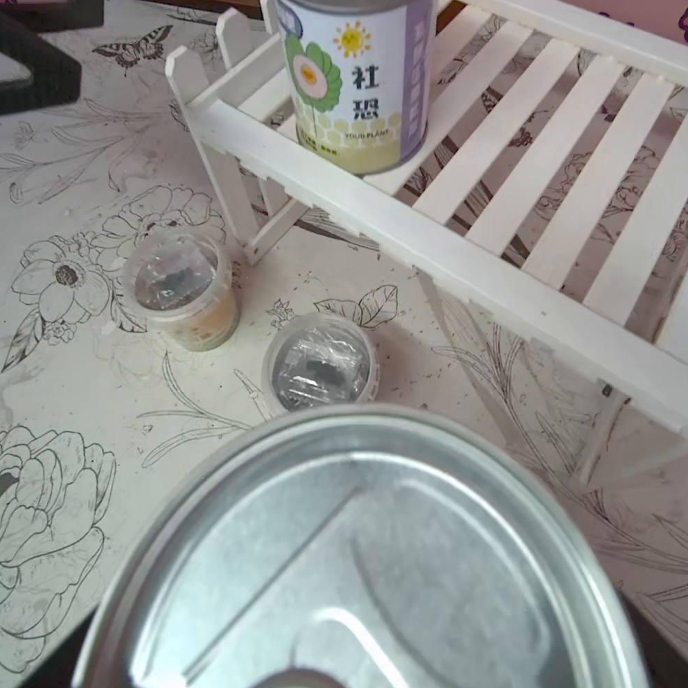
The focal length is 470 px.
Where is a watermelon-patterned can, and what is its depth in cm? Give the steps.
Location: (361, 583)
Opposite edges: (121, 567), (600, 567)
Span in pixels = 600 - 121 = 479 px
Physical span ≈ 6.9 cm
Depth = focal length × physical span / span in pixels = 470 × 6.9 / 479 = 6.8 cm
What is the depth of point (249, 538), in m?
0.072
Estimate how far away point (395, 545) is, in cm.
7.0
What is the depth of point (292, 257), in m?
0.390
